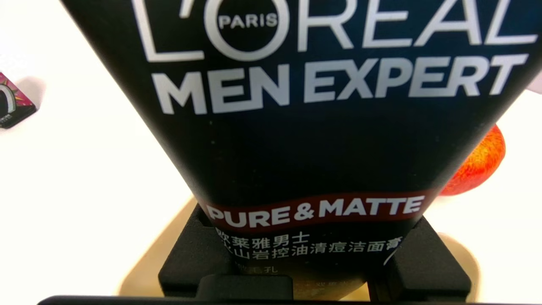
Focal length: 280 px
Operator: Please verify whether the lens is less than 200 millimetres from the surface at 395,194. Yes or no?
Robot: yes
Operator: I want to know how far the surface at 117,51 is from the camera. Spell it out.
Robot: fifty-four millimetres
Operator: whats closer to the camera the surface at 76,256 or the surface at 6,149
Robot: the surface at 76,256
Operator: Is the surface at 327,128 in front of the surface at 23,82, as seen from the camera? Yes or no?
Robot: yes
Operator: what is distance between the surface at 395,194 and the surface at 117,51
Spell it out.
Robot: seventy-nine millimetres
Operator: How far back from the lens is the surface at 480,218? Spell it out.
Robot: two hundred fifty-one millimetres
